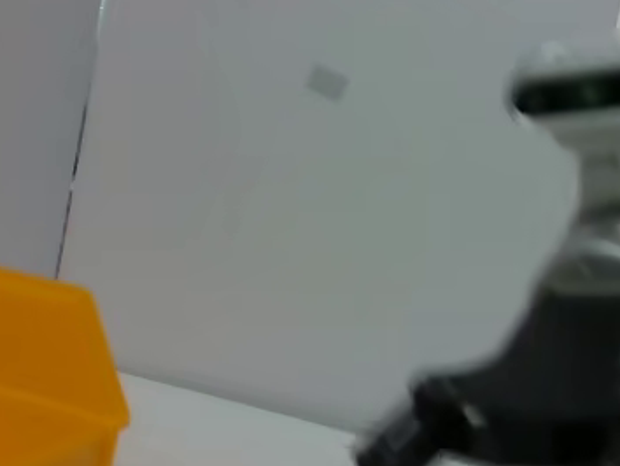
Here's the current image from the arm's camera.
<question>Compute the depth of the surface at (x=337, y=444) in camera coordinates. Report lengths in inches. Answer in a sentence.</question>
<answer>From the lens, the surface at (x=337, y=444) is about 31.0 in away.</answer>
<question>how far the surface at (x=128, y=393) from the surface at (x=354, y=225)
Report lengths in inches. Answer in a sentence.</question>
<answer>The distance of the surface at (x=128, y=393) from the surface at (x=354, y=225) is about 8.6 in.</answer>
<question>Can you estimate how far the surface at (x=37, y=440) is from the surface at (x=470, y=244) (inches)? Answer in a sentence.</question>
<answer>Measured in 3D, the distance from the surface at (x=470, y=244) to the surface at (x=37, y=440) is 15.6 in.</answer>
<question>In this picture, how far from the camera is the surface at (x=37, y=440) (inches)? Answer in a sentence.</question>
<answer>The camera sees the surface at (x=37, y=440) at a depth of 21.2 in.</answer>
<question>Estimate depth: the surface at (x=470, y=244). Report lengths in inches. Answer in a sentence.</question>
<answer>The surface at (x=470, y=244) has a depth from the camera of 32.4 in.</answer>
